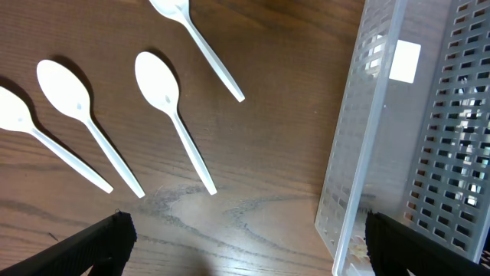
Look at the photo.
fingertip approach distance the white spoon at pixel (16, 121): 16.3 centimeters.
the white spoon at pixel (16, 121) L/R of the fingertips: Left.
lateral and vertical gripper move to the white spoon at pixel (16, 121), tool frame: Left 23.6 centimeters, down 2.4 centimeters.
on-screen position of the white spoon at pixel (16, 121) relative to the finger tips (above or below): Above.
